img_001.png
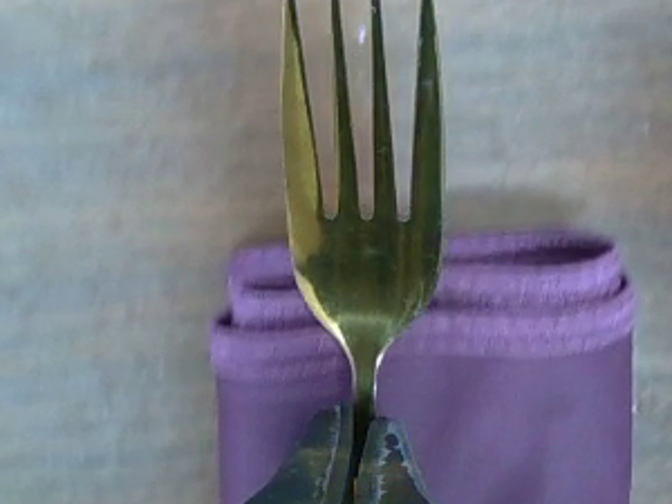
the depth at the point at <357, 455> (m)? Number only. 0.122
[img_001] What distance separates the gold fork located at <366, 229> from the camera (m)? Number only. 0.137
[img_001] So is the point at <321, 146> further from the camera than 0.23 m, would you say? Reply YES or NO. NO
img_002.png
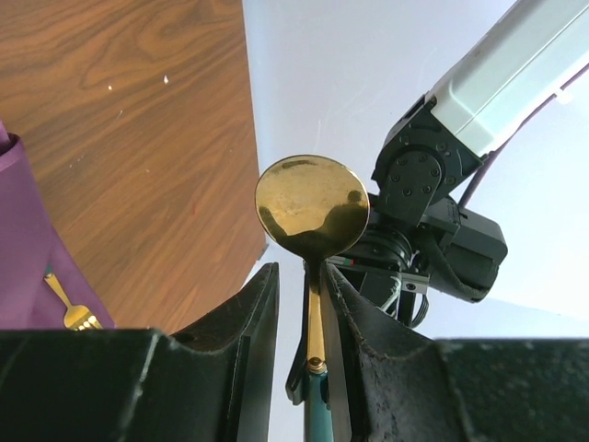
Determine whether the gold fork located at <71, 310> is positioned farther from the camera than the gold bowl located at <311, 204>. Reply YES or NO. YES
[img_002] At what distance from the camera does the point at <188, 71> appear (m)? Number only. 0.462
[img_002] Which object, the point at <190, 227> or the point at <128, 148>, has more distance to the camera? point at <190, 227>
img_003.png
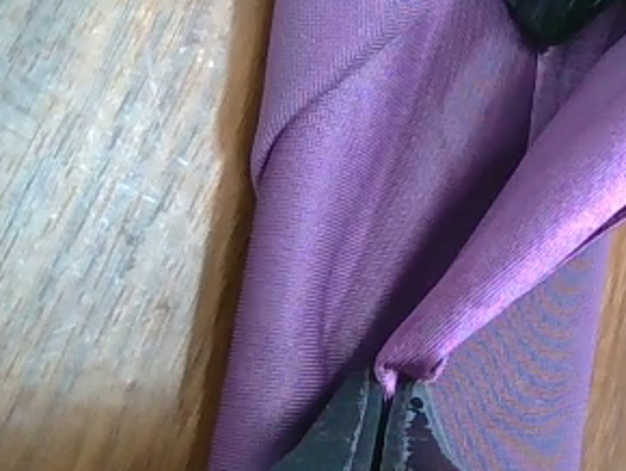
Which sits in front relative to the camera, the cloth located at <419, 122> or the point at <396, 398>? point at <396, 398>
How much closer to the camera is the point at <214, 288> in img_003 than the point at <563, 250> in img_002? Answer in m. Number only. 0.556
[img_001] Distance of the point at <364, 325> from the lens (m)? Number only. 0.139
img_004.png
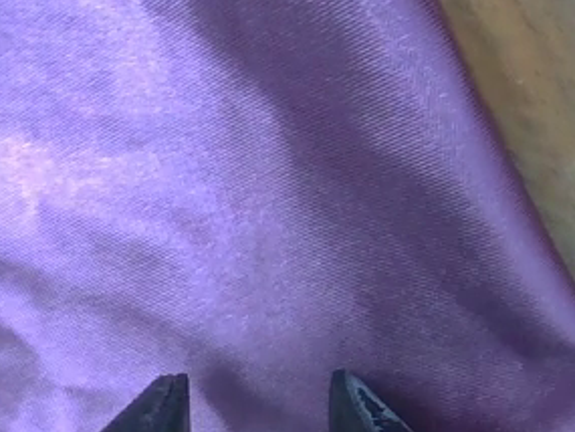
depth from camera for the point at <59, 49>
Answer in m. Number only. 0.145
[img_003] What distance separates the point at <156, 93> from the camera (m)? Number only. 0.133
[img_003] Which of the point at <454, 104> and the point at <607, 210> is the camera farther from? point at <454, 104>
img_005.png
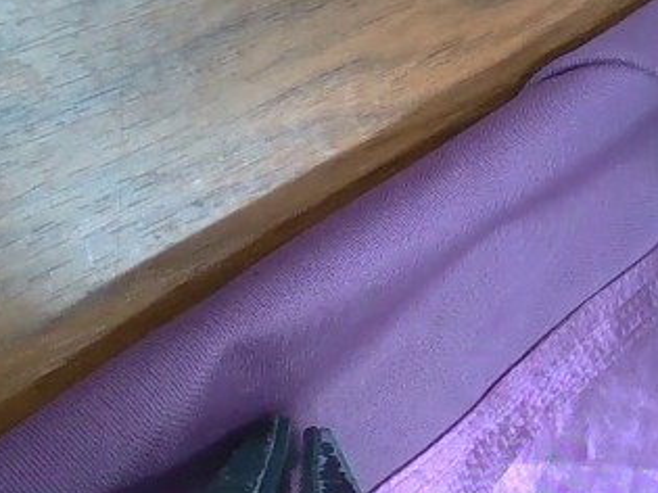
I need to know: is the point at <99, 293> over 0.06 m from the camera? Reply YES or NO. YES
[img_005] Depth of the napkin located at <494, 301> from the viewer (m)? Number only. 0.176
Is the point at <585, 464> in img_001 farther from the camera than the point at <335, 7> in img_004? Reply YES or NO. YES
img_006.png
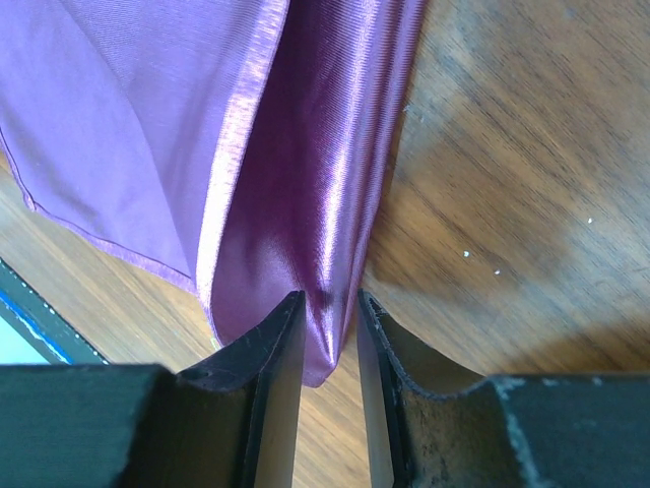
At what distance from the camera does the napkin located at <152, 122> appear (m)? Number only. 0.170
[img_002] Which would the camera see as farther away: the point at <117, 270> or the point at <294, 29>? point at <294, 29>
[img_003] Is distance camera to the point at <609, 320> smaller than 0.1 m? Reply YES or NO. NO
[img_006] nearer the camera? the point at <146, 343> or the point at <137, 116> point at <137, 116>
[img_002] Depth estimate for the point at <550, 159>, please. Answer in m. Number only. 0.596
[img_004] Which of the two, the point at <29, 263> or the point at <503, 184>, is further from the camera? point at <29, 263>
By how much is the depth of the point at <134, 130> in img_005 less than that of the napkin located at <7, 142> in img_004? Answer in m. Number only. 0.025
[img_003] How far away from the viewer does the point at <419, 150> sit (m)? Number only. 0.157
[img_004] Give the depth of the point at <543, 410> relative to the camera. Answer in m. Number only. 0.144
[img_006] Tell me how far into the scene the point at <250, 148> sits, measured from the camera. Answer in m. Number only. 0.142
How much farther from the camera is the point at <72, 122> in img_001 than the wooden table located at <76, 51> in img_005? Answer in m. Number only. 0.045
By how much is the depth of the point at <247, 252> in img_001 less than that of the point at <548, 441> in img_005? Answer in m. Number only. 0.039
